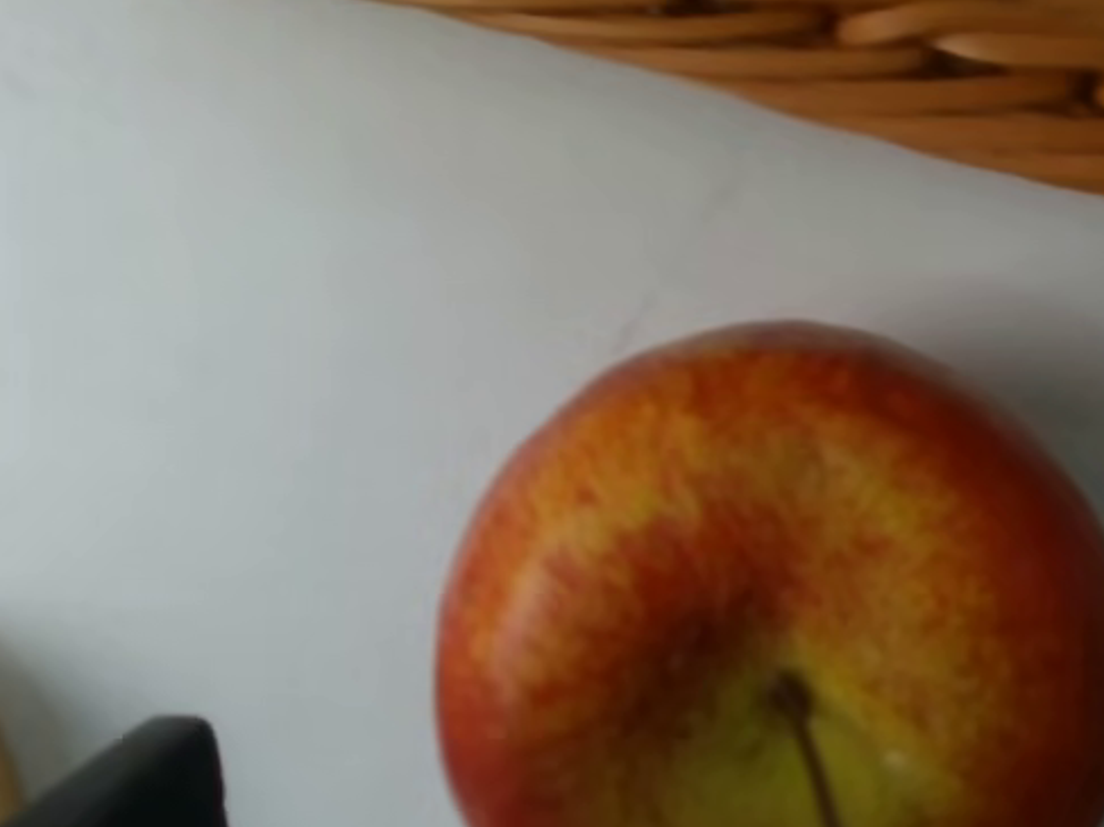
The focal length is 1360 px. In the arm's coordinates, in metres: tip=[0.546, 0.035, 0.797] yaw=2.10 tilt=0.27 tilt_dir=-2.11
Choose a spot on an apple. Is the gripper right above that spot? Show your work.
Apple: at (783, 640)
Going straight down, the gripper lands at: (769, 705)
Gap right in the image ≈ 0.001 m
Gap up in the image ≈ 0.006 m
Image right, in the arm's axes = (cos(yaw), sin(yaw)) = (cos(2.10), sin(2.10)) = (-0.505, 0.863)
Image up, in the arm's axes = (-sin(yaw), cos(yaw)) = (-0.863, -0.505)
Move = gap right * image right + gap up * image up = 0.001 * (-0.505, 0.863) + 0.006 * (-0.863, -0.505) = (-0.006, -0.002) m
Goal = tip + move = (0.546, 0.035) + (-0.006, -0.002) = (0.540, 0.033) m
Length of the move = sqrt((-0.006)^2 + (-0.002)^2) = 0.006 m
Lined up (within 0.02 m)? 0.006 < 0.02, so yes
